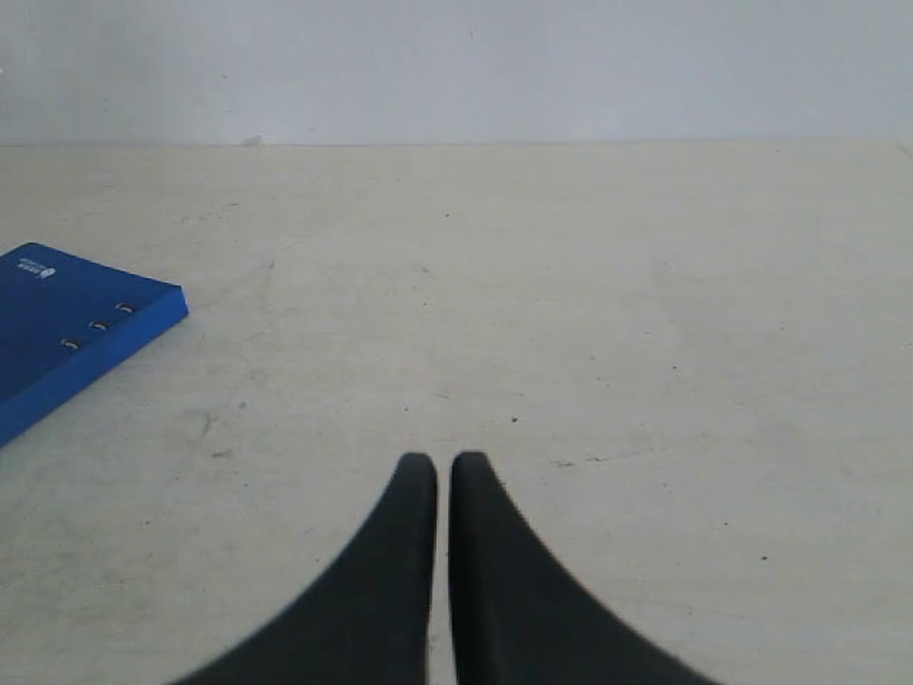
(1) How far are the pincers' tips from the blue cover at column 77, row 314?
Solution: 14.2 in
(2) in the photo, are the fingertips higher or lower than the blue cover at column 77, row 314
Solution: lower
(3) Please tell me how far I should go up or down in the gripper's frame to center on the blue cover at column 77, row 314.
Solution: 2.8 in down
